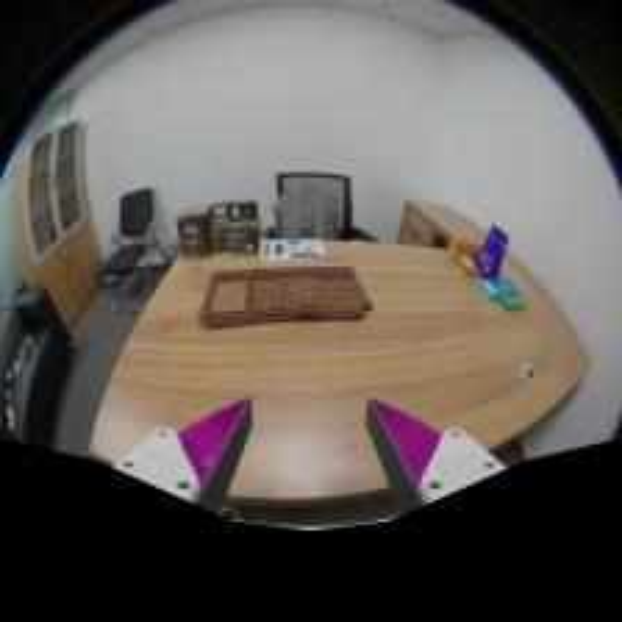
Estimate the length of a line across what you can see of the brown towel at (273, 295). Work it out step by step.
Actual size ≈ 37.4 cm
Opposite edges: (205, 300), (366, 289)
Size in pixels = √((366 - 205)² + (300 - 289)²) = 161 px
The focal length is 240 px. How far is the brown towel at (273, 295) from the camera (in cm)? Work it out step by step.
Distance from the camera = focal length · actual size / size in pixels = 240 · 37.4 / 161 = 55.8 cm
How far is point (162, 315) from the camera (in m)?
0.488
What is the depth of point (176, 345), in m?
0.426
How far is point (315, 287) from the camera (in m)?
0.565
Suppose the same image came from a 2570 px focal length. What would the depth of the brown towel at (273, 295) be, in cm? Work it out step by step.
Distance from the camera = focal length · actual size / size in pixels = 2570 · 37.4 / 161 = 597.0 cm
